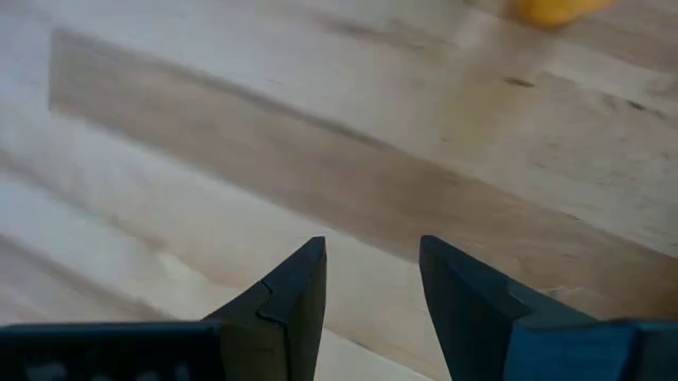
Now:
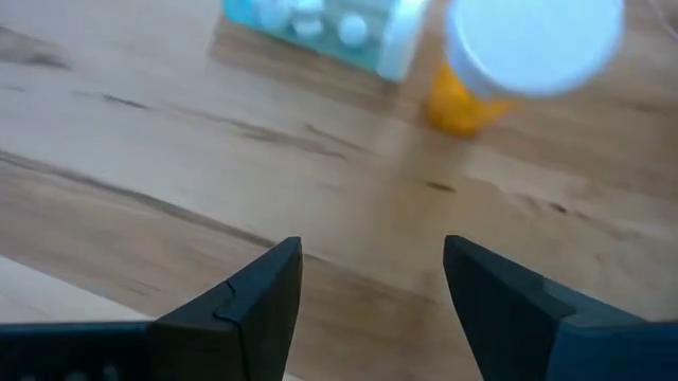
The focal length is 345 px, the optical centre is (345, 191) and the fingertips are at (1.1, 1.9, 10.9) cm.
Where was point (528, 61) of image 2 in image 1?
out of view
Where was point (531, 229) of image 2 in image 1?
[601, 127]
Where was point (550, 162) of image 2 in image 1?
[637, 58]
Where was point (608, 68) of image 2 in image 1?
out of view
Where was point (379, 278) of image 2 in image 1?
[450, 168]
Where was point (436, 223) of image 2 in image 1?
[509, 119]
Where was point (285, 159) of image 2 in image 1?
[369, 53]
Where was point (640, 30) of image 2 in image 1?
out of view
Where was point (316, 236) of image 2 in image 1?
[390, 128]
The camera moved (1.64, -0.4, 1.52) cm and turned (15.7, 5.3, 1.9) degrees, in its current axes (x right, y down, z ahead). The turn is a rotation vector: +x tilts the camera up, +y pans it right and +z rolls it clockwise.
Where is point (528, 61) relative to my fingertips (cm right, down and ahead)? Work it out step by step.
Match in image 1: out of view, so can't triangulate
Depth ≈ 5.6 cm
Right of the camera = (x - centre x) × depth / focal length = (528 - 345) × 5.6 / 345 = 3.0 cm
Down from the camera = (y - centre y) × depth / focal length = (61 - 191) × 5.6 / 345 = -2.1 cm
From the fingertips = (right, down, depth) - fingertips = (3.0, -2.1, 5.6) - (1.1, 1.9, 10.9) = (1.9, -4.0, -5.3) cm
Would closing now pinch that exact spot? no
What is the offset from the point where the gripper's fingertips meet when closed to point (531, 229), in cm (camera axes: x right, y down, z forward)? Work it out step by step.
Match in image 1: (601, 127)
Lens distortion: small, but the parallax is too slight for a reliable depth
Depth ≈ 11.5 cm
Right of the camera = (x - centre x) × depth / focal length = (531 - 345) × 11.5 / 345 = 6.2 cm
Down from the camera = (y - centre y) × depth / focal length = (229 - 191) × 11.5 / 345 = 1.3 cm
From the fingertips = (right, down, depth) - fingertips = (6.2, 1.3, 11.5) - (1.1, 1.9, 10.9) = (5.1, -0.6, 0.6) cm
Would closing now pinch that exact spot? no
